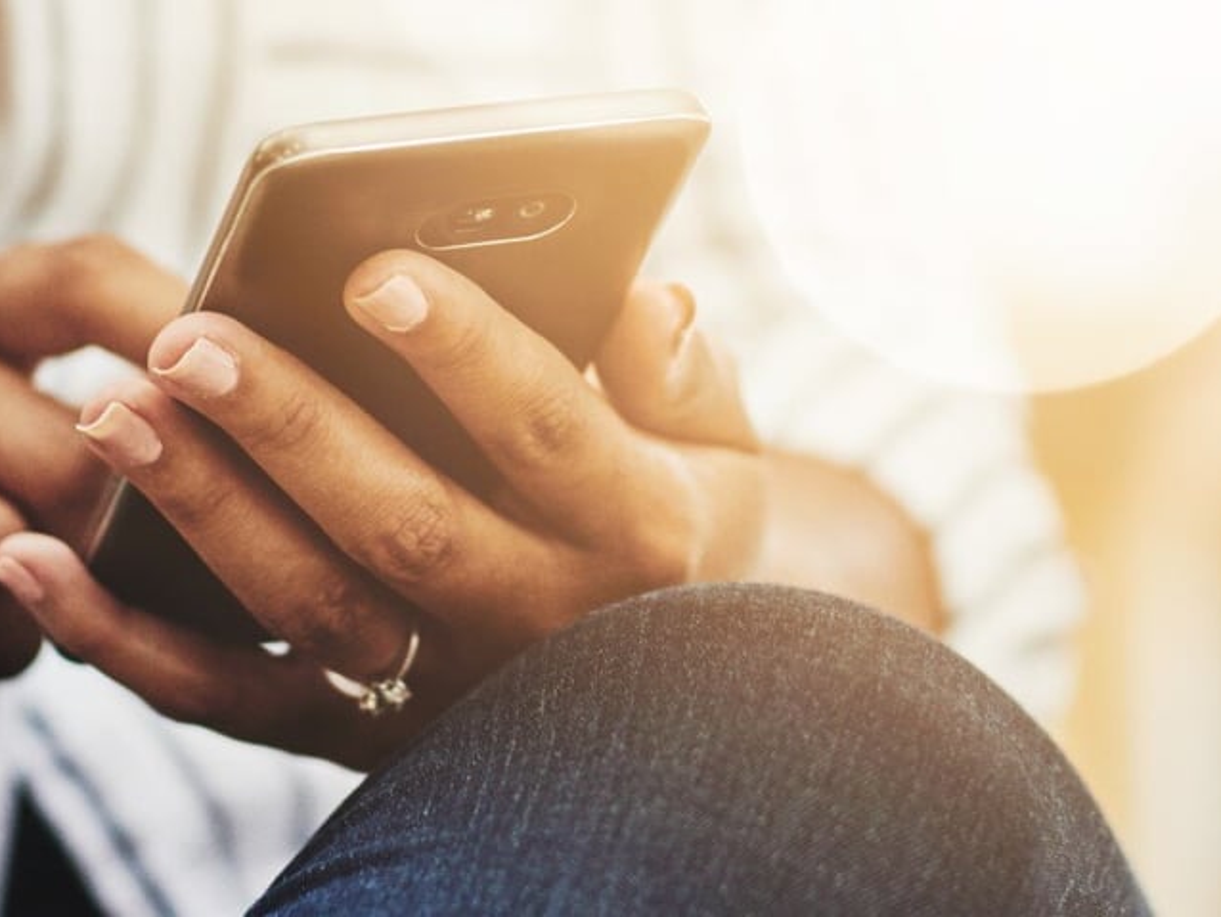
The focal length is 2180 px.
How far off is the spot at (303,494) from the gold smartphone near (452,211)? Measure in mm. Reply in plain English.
Roughly 58 mm.
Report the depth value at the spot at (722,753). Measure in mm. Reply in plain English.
Estimated at 374 mm.
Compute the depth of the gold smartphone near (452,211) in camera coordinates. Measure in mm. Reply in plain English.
Close to 377 mm.
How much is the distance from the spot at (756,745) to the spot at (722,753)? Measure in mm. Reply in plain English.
Around 6 mm.
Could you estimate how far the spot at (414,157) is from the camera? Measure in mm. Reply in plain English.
358 mm, roughly.
